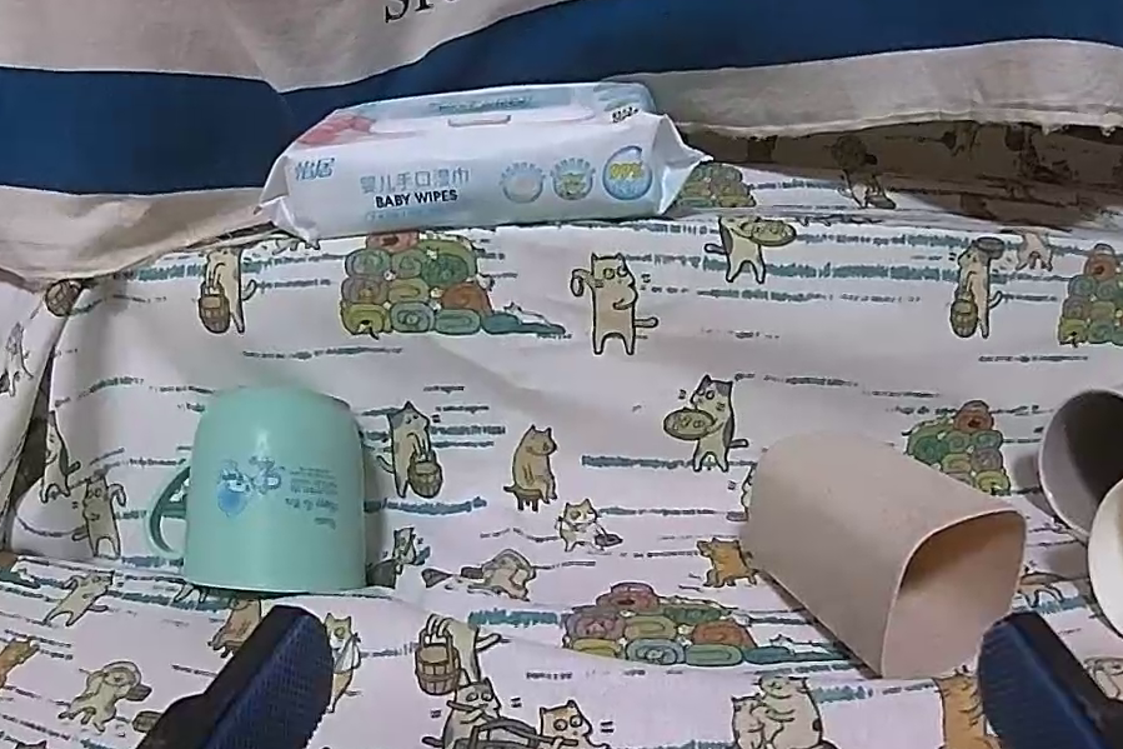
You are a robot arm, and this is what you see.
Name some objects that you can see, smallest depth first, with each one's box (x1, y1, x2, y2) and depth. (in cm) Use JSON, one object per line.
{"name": "beige rectangular cup", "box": [742, 433, 1026, 678], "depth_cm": 24.0}
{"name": "green mug", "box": [146, 388, 366, 594], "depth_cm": 29.8}
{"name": "baby wipes pack", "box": [261, 83, 708, 239], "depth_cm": 35.0}

